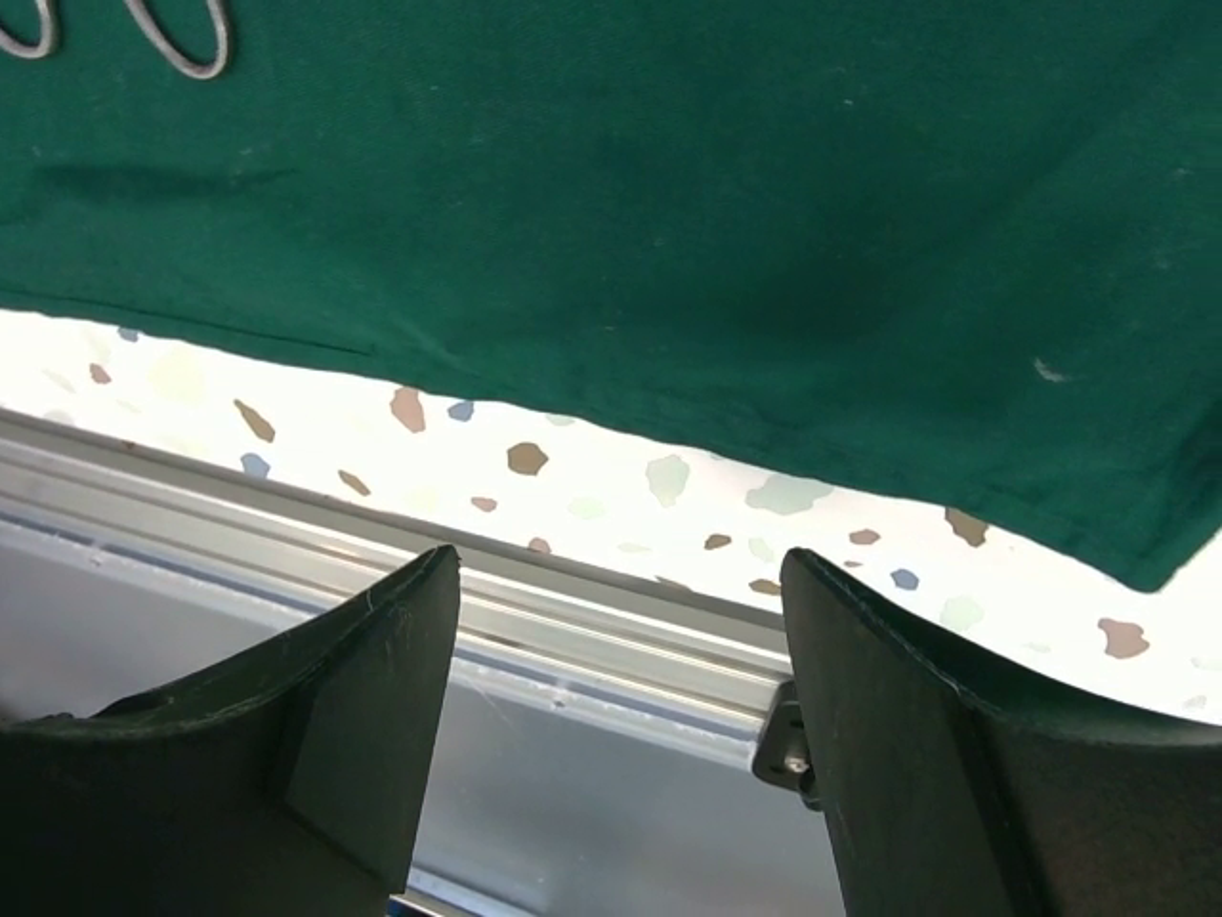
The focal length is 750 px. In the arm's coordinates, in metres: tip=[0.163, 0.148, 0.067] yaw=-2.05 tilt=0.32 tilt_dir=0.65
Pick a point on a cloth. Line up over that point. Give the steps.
Cloth: pixel (884, 247)
Going straight down, the gripper lands at: (686, 393)
Gap right in the picture: about 0.040 m
Gap up in the picture: about 0.045 m
Picture right, in the arm's axes = (cos(yaw), sin(yaw)) = (cos(-2.05), sin(-2.05)) = (-0.461, -0.887)
Picture up, in the arm's axes = (-sin(yaw), cos(yaw)) = (0.887, -0.461)
Move = gap right * picture right + gap up * picture up = 0.040 * (-0.461, -0.887) + 0.045 * (0.887, -0.461) = (0.021, -0.056) m
Target = tip + move = (0.163, 0.148) + (0.021, -0.056) = (0.184, 0.092) m
Length of the move = sqrt(0.021^2 + (-0.056)^2) = 0.060 m
Already lined up (within 0.02 m)? 0.060 >= 0.02, so no
